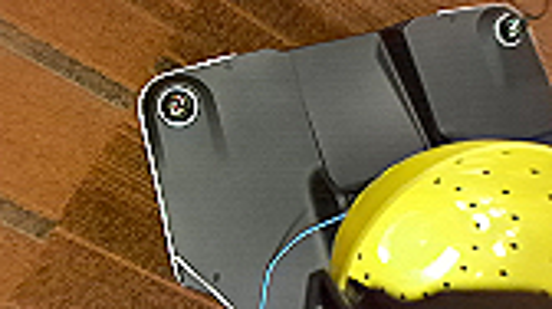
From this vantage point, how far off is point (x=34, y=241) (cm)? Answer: 62 cm
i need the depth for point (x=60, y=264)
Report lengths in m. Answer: 0.62 m
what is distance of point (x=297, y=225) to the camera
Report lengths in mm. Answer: 413 mm
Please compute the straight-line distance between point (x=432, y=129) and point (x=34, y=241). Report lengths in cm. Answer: 80 cm
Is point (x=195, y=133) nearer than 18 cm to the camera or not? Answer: No
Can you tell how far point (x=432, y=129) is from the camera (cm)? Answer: 49 cm
